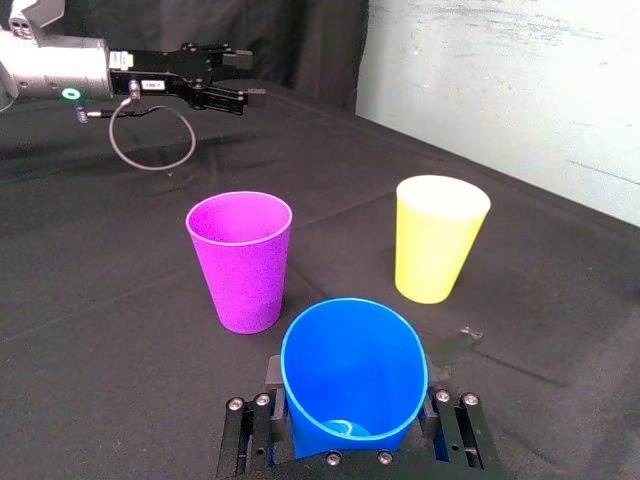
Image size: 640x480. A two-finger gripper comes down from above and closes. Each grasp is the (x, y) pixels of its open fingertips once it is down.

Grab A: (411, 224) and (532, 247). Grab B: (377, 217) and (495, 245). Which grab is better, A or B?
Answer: B

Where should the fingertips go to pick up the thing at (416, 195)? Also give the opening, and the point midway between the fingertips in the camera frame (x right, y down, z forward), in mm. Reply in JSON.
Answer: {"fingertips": [[378, 219], [493, 244]], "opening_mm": 84, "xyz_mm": [81, -11, 288]}

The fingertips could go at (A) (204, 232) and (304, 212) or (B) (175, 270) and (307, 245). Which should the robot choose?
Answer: B

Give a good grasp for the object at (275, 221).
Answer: [[176, 262], [308, 249]]

